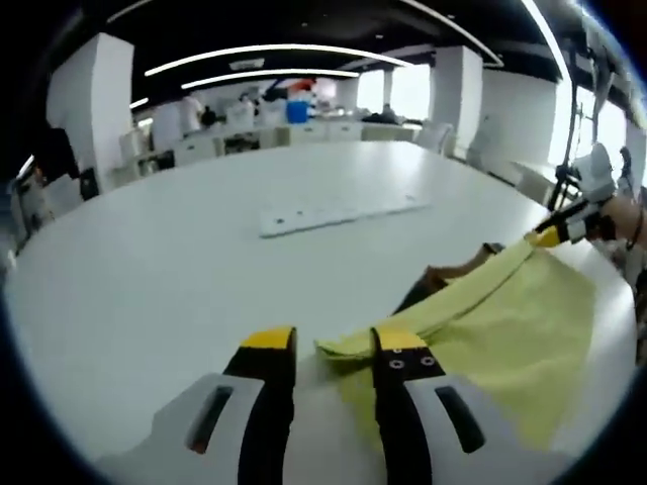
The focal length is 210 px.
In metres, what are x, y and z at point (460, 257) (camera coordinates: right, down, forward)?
(0.155, 0.022, 0.226)

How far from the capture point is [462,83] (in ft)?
8.57

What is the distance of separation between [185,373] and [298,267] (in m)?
0.14

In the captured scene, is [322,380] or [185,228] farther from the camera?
[185,228]

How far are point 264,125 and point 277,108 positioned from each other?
0.22m

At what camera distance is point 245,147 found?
373.9 centimetres

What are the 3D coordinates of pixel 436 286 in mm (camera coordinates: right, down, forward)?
(99, 45, 183)

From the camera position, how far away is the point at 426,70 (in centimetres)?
358.2

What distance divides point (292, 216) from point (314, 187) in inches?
4.66

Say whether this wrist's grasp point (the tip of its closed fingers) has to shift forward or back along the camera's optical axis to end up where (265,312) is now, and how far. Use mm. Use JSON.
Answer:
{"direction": "forward", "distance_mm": 38}

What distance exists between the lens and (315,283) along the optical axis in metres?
0.19

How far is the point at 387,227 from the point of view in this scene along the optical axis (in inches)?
10.91

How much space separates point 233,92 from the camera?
4629 millimetres

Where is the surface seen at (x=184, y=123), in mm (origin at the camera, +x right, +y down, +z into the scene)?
(-2510, -1959, 2635)

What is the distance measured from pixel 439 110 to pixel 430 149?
2324mm

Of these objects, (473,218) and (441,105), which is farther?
(441,105)

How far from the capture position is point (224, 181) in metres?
0.44

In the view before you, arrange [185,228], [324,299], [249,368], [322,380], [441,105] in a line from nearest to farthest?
[249,368] < [322,380] < [324,299] < [185,228] < [441,105]

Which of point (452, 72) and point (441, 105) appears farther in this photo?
point (441, 105)

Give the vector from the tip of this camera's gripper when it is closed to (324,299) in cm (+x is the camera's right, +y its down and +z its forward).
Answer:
(-0.4, 0.1, 5.3)

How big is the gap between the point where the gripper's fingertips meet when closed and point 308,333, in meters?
0.04

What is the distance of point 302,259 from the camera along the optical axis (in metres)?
0.22

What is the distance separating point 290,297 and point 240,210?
0.20 metres

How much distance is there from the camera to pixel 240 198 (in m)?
0.35

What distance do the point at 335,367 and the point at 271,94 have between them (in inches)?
240.23

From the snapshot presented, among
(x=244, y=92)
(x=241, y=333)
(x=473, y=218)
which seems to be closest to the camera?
(x=241, y=333)

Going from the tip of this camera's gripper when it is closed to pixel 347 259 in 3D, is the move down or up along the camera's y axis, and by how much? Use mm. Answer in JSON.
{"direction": "up", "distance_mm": 29}
